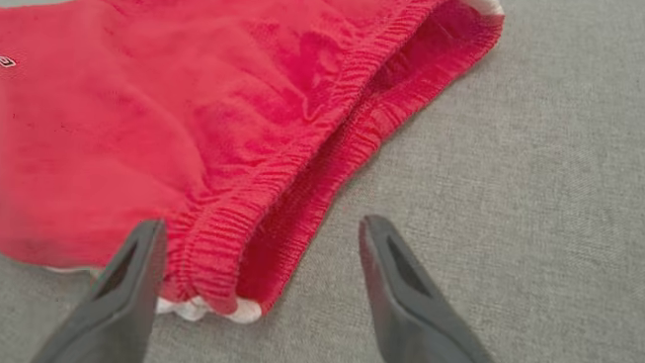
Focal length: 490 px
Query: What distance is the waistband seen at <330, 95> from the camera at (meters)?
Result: 0.210 meters
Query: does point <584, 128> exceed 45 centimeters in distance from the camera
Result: No
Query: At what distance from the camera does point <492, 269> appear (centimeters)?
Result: 17.4 centimeters
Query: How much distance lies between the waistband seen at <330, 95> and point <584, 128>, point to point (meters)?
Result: 0.108 meters
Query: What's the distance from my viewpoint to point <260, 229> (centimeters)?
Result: 18.4 centimeters
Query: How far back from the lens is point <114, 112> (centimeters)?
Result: 23.0 centimeters
